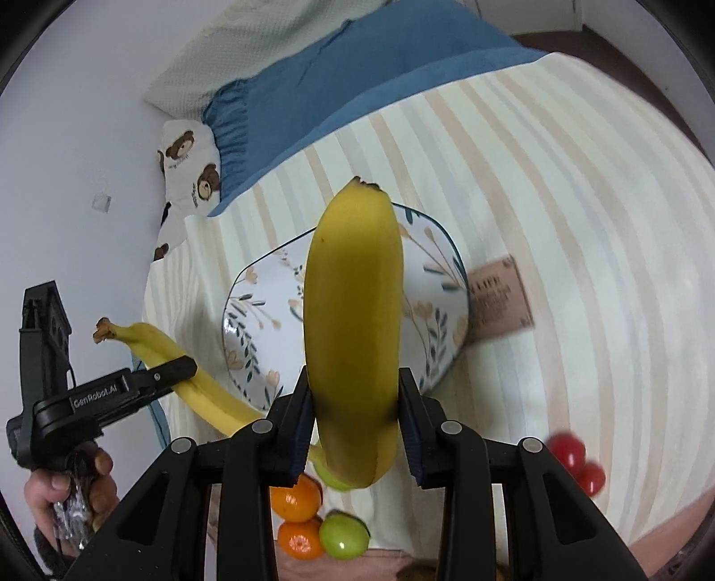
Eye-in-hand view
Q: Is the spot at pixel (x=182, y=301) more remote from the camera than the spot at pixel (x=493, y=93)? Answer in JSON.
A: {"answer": true}
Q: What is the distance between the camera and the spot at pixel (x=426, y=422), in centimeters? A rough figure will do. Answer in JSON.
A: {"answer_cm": 8}
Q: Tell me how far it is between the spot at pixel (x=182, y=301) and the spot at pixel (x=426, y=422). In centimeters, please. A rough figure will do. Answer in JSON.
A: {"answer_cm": 42}
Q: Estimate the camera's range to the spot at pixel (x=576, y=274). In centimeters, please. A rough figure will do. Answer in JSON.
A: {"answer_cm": 13}
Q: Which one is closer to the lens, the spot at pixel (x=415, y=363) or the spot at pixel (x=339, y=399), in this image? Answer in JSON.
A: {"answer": "spot at pixel (x=339, y=399)"}
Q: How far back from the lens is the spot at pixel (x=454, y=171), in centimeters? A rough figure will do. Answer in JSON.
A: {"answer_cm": 19}
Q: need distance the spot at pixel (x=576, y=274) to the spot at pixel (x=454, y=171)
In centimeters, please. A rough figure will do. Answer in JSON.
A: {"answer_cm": 12}
